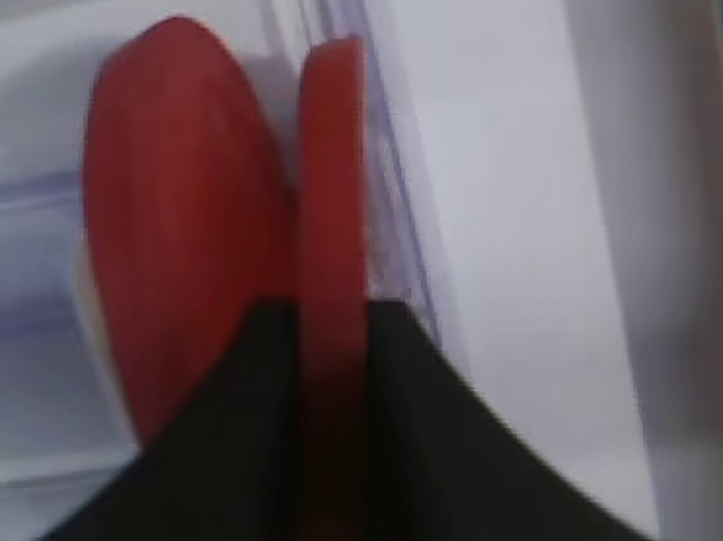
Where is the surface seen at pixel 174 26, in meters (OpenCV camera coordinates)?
(-0.029, -0.038, 0.146)

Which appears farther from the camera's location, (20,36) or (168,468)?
(20,36)

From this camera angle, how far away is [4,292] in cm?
20.8

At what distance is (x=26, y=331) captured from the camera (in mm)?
211

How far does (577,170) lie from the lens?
18.3 cm

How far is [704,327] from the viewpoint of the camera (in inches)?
7.53

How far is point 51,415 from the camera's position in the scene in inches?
8.58

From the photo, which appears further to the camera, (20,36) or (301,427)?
(20,36)

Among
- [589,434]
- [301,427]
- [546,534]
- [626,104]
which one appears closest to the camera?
[546,534]

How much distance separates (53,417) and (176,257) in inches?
4.55

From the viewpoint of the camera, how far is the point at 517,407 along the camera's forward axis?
20.3cm

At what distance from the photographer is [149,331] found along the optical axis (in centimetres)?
11.5

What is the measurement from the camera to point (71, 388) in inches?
8.45

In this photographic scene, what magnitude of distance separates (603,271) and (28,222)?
4.67 inches

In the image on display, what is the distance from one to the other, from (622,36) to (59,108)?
111 millimetres

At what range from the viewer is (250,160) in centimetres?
15.9

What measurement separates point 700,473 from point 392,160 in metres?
0.089

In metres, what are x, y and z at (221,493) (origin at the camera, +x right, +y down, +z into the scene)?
(-0.011, 0.017, 0.077)

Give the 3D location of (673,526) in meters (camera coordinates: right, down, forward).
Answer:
(0.064, 0.052, 0.208)

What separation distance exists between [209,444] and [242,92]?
0.094 meters

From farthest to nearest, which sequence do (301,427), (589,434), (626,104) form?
1. (589,434)
2. (626,104)
3. (301,427)

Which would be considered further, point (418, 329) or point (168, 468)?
point (418, 329)
